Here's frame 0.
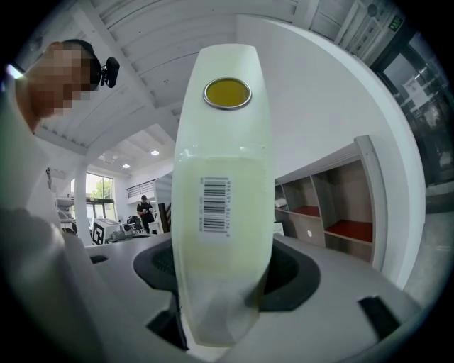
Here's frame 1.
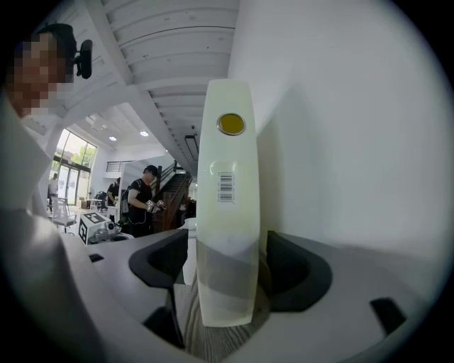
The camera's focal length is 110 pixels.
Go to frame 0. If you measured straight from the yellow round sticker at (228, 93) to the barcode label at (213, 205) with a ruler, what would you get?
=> 10.0 cm
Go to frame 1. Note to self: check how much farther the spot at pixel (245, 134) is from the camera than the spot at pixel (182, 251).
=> 4.1 cm
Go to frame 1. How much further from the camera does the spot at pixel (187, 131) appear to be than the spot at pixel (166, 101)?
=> 86.3 cm
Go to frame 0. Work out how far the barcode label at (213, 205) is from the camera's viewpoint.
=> 7.2 cm
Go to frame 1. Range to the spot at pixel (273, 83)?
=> 15.3 cm
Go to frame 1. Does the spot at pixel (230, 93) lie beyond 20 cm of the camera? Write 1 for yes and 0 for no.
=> 0
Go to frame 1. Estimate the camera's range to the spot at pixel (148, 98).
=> 118.2 cm
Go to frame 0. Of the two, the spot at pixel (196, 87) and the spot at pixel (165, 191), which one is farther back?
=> The spot at pixel (165, 191)
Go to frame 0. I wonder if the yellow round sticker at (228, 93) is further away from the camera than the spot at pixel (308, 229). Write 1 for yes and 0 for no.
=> 0
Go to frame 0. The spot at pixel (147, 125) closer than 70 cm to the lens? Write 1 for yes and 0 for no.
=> 0
